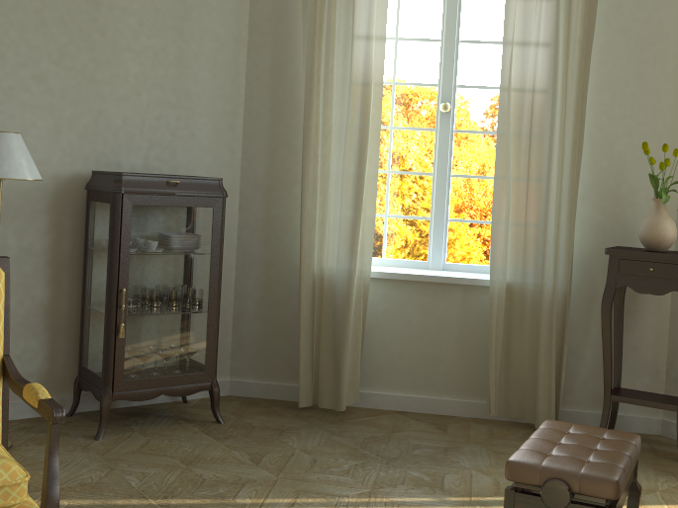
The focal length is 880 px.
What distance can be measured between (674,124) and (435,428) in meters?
2.28

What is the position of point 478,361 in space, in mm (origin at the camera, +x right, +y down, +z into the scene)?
(859, 659, 5388)

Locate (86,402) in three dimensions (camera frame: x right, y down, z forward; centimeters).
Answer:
(-144, 85, 518)

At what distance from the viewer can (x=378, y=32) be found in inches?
204

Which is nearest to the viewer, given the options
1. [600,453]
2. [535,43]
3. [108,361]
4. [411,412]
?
[600,453]

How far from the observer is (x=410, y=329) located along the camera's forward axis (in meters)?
5.45

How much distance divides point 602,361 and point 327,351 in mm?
1664

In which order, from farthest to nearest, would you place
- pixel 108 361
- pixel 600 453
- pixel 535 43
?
pixel 535 43
pixel 108 361
pixel 600 453

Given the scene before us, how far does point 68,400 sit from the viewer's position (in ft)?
16.8

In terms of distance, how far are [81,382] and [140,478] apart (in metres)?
1.06

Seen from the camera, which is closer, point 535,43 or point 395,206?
point 535,43

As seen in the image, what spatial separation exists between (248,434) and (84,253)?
4.43ft

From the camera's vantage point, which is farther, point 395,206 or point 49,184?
point 395,206

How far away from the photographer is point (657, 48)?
16.5 ft

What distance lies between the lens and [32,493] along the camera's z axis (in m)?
3.90

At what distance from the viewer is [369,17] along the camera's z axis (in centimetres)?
511

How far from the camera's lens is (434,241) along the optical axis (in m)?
5.67

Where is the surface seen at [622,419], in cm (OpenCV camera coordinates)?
(170, 100, 523)

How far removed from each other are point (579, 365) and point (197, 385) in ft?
7.40

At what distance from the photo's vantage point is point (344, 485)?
4136mm

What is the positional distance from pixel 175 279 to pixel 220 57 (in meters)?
1.48

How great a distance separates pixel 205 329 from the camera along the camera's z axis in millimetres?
4963

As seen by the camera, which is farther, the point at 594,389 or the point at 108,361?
the point at 594,389
